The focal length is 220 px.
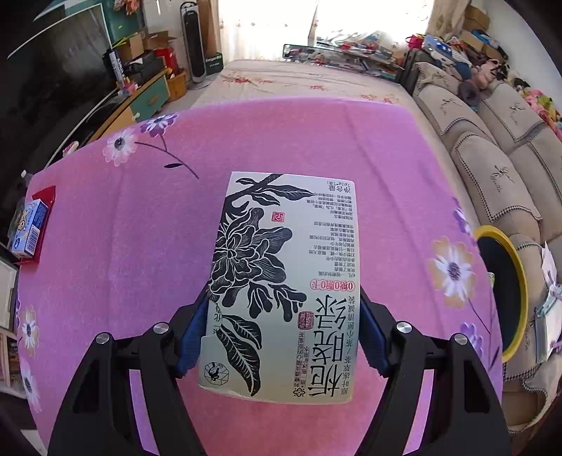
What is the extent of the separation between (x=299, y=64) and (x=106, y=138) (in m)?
2.025

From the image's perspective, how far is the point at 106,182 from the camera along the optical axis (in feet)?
0.530

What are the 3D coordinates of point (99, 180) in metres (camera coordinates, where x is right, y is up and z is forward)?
(-0.185, 0.052, 0.161)

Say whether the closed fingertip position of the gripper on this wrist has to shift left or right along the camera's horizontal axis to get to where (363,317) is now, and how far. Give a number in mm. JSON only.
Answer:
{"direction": "right", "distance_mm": 35}

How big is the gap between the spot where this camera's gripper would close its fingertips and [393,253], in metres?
0.093

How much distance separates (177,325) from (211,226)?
0.091 metres

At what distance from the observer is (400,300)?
13.4cm

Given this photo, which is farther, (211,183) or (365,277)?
(211,183)

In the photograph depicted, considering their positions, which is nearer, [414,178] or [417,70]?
[414,178]

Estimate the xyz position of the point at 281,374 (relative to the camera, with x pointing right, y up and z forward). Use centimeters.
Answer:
(0.1, -5.4, 6.9)

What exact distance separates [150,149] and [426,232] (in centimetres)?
27.1

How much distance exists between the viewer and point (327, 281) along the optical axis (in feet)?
0.276

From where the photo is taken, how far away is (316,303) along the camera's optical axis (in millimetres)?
81

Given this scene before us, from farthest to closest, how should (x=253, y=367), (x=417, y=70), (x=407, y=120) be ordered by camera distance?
(x=417, y=70)
(x=407, y=120)
(x=253, y=367)

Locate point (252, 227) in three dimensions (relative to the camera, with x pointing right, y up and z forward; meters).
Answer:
(-0.012, 0.002, 0.092)

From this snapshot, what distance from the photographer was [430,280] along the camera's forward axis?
14.1 centimetres

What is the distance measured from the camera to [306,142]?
18.5 centimetres

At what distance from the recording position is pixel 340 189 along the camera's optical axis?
0.343 ft

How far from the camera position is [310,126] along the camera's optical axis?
0.623 feet

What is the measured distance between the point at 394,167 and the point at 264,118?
0.137m

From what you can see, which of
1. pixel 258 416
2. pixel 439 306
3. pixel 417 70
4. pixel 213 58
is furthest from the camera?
pixel 213 58

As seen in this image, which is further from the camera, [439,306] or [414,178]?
[414,178]

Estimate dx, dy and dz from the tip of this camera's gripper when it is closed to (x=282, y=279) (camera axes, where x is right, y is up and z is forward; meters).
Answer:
(0.002, 0.016, -0.048)

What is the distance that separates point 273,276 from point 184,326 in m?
0.040

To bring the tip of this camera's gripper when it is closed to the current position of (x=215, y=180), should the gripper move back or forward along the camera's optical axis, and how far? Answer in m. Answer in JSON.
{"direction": "forward", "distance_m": 0.038}

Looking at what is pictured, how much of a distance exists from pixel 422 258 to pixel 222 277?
155mm

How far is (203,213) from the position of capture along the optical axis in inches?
6.16
